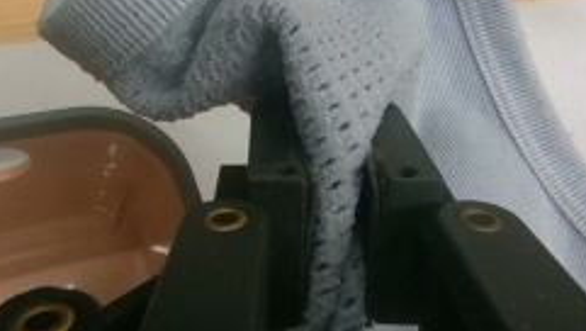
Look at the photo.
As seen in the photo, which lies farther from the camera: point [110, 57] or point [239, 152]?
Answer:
Point [239, 152]
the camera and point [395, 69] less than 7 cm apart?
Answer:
No
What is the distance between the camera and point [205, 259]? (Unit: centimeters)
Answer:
6.5 cm
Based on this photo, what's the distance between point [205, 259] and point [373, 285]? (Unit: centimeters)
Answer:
3.1 cm
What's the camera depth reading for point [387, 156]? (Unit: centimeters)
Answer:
8.7 cm
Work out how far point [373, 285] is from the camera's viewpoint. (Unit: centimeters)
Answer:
8.5 cm
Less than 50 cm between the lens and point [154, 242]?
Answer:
Yes
